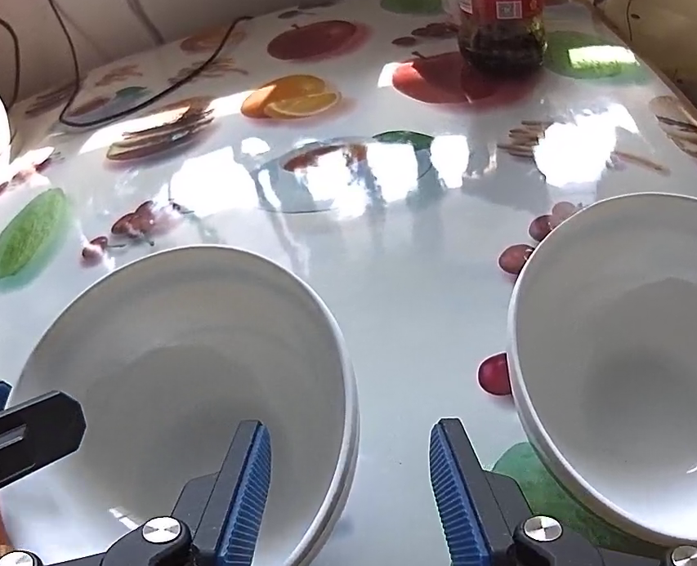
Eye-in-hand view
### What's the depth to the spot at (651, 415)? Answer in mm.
153 mm.

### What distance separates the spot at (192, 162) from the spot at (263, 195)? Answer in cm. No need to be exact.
Somewhere around 8 cm.

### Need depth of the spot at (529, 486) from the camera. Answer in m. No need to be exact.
0.15 m from the camera.

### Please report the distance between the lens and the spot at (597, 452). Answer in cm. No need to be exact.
Looks like 15 cm.

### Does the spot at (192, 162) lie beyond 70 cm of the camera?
no

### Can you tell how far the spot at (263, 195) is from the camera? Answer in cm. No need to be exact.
I'd estimate 28 cm.

